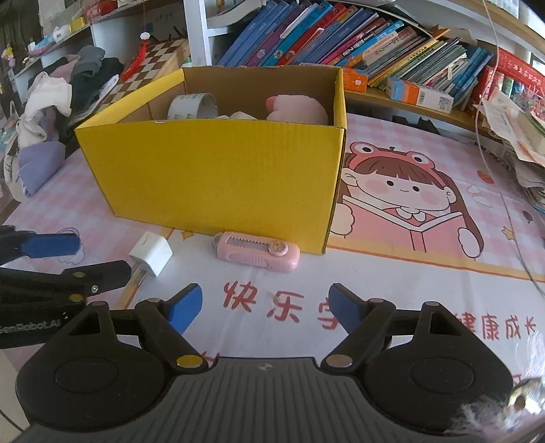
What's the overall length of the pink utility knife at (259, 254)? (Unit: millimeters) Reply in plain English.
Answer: The longest visible dimension of the pink utility knife at (259, 254) is 74 millimeters.
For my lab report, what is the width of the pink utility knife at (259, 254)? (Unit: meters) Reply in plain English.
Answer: The pink utility knife at (259, 254) is approximately 0.025 meters in width.
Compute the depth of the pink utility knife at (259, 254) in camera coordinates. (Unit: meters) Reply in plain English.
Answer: Along the camera's viewing axis, the pink utility knife at (259, 254) is 0.206 meters out.
